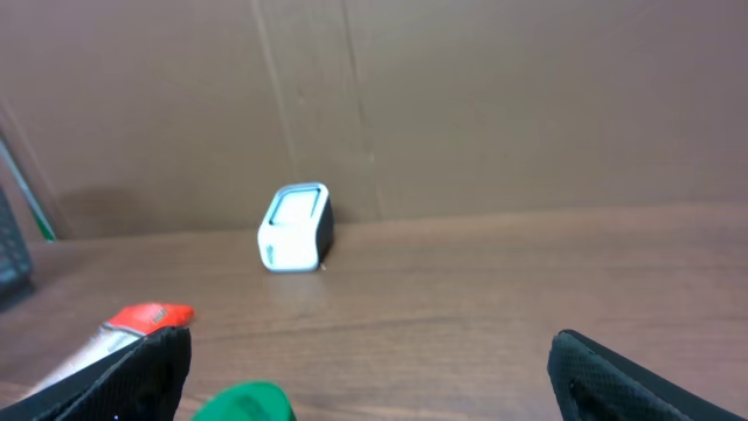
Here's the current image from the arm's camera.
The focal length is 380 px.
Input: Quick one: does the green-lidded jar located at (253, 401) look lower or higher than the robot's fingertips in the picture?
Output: In the picture, the green-lidded jar located at (253, 401) appears lower than the robot's fingertips.
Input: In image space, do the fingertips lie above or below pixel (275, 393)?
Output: The fingertips appear above pixel (275, 393) in the frame.
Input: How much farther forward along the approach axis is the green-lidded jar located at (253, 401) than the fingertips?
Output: The green-lidded jar located at (253, 401): 91 mm.
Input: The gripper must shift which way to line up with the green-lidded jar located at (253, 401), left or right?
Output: Left, that's it.
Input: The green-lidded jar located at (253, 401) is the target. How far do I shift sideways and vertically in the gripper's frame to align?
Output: Move 74 mm left and 135 mm down.
